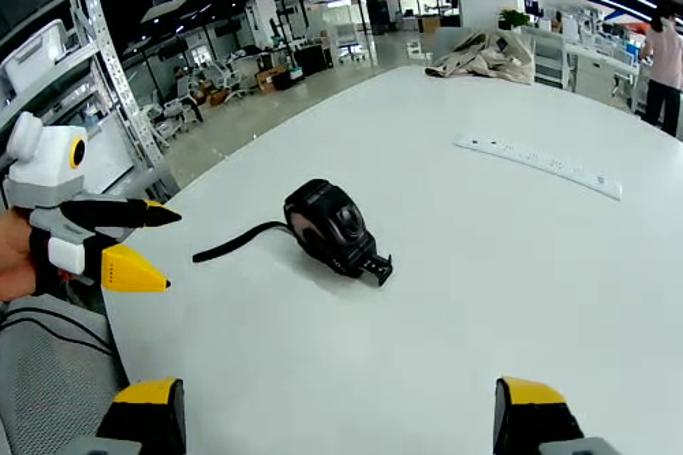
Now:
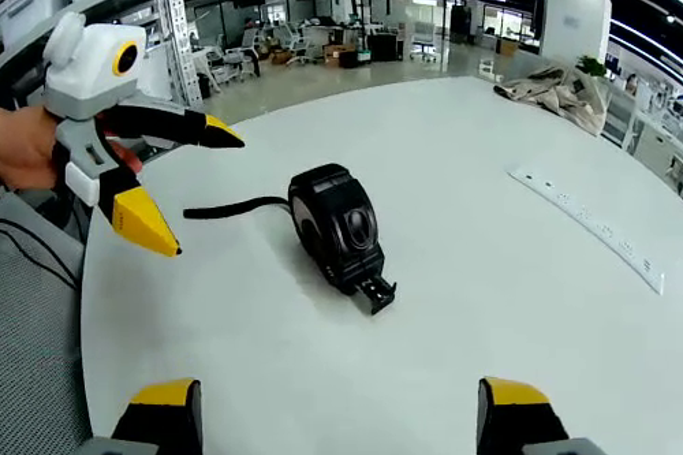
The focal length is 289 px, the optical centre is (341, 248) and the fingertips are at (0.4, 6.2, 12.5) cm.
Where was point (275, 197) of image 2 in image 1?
[269, 222]
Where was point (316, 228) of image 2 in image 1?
[317, 232]
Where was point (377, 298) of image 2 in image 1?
[380, 272]
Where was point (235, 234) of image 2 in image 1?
[246, 261]
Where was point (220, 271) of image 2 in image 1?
[245, 293]
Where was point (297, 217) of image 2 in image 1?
[297, 230]
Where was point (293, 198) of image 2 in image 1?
[290, 215]
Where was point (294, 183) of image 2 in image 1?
[289, 202]
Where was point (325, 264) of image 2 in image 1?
[331, 258]
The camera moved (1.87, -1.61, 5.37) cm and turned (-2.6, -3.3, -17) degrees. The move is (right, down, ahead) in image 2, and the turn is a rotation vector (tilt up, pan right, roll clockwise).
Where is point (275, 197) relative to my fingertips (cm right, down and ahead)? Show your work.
In image 1: (269, 222)
Lens distortion: small
Corrected for the turn = (269, 222) rotated by (2.6, 3.3, 17) degrees = (298, 192)
Disparity in x = 298 − 275 = 23 px
Pixels from centre = 298 − 341 = -43 px
Depth = (focal length × move right − pixels from centre × move ahead) ÷ disparity = (289 × 1.87 − (-43) × 5.37) ÷ 23 = (540.43 − (-230.91)) ÷ 23 = 771.34 ÷ 23 = 33.5 cm
Right of the camera ≈ -7.9 cm
Down from the camera ≈ -6.0 cm
Offset = (right, down, depth) − fingertips = (-7.9, -6.0, 33.5) − (0.4, 6.2, 12.5) = (-8.3, -12.2, 21.0) cm
Would the fingertips close on that exact spot? no
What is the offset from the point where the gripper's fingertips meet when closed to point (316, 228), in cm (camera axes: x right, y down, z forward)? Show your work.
In image 1: (317, 232)
Lens distortion: small
Corrected for the turn = (317, 232) rotated by (2.6, 3.3, 17) degrees = (341, 215)
Disparity in x = 341 − 316 = 25 px
Pixels from centre = 341 − 341 = 0 px
Depth = (focal length × move right − pixels from centre × move ahead) ÷ disparity = (289 × 1.87 − 0 × 5.37) ÷ 25 = (540.43 − 0) ÷ 25 = 540.43 ÷ 25 = 21.6 cm
Right of the camera = (x − centre x) × depth ÷ focal length = (316 − 341) × 21.6 ÷ 289 = -1.9 cm
Down from the camera = (y − centre y) × depth ÷ focal length = (228 − 248) × 21.6 ÷ 289 = -1.5 cm
Offset = (right, down, depth) − fingertips = (-1.9, -1.5, 21.6) − (0.4, 6.2, 12.5) = (-2.3, -7.7, 9.1) cm
Would the fingertips close on that exact spot? no
